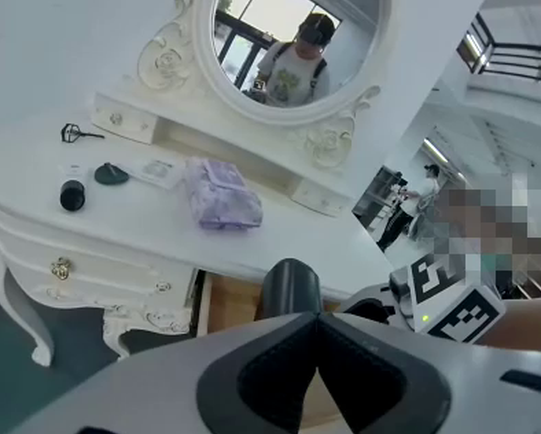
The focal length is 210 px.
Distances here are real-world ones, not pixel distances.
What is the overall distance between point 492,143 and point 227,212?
4297mm

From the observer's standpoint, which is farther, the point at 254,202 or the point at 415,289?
the point at 254,202

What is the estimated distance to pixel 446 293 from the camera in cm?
12.0

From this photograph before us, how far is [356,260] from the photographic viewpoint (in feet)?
1.493

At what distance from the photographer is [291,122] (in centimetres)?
56.1

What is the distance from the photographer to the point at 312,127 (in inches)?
22.80

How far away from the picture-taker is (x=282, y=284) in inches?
8.77

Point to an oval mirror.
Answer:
(301, 11)

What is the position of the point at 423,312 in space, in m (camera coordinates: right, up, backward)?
(0.119, -0.078, -0.129)

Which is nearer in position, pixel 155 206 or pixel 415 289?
pixel 415 289

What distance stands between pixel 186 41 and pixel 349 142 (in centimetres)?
54.9

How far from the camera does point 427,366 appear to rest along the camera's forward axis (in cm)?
4.6

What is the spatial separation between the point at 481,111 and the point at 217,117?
3157 millimetres

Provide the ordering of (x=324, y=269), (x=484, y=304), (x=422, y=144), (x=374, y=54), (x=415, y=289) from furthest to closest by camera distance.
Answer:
(x=422, y=144) → (x=374, y=54) → (x=324, y=269) → (x=415, y=289) → (x=484, y=304)

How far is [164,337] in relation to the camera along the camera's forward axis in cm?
38.3

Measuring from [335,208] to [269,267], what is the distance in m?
0.350

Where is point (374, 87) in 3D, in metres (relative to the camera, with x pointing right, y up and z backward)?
(0.301, 0.400, -0.515)

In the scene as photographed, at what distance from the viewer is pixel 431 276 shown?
0.469 feet
